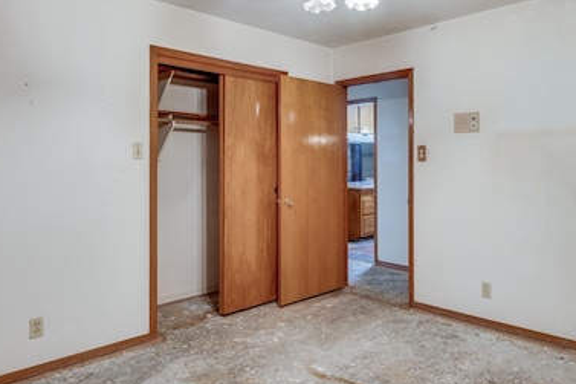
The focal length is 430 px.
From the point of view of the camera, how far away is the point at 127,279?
9.69ft

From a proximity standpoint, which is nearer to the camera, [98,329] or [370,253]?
[98,329]

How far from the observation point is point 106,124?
284 cm

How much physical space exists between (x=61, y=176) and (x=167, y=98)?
136cm

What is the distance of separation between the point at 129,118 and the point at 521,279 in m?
2.94

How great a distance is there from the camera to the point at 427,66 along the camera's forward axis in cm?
344

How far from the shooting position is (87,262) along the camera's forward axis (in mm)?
2787

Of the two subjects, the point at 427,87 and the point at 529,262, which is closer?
the point at 529,262

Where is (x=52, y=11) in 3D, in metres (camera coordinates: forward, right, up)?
(2.63, -1.37, 1.06)

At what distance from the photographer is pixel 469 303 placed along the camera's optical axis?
3.25 meters

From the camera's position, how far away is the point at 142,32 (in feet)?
9.76

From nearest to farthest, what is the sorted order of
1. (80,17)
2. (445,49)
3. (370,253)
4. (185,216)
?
(80,17)
(445,49)
(185,216)
(370,253)

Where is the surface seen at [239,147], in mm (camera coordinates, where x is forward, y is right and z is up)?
(3528, -384, 363)

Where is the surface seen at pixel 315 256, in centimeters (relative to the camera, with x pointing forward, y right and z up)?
(392, 27, -59)

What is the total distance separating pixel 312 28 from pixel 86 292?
8.45ft

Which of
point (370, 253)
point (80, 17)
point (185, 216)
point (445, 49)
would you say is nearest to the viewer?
point (80, 17)

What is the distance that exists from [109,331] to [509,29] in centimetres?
343

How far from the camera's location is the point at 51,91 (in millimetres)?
2633

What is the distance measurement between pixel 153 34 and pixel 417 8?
1868mm

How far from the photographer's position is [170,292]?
391cm

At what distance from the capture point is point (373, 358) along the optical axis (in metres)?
2.67

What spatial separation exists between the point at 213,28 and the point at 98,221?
1644mm

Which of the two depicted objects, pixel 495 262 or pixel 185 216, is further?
pixel 185 216
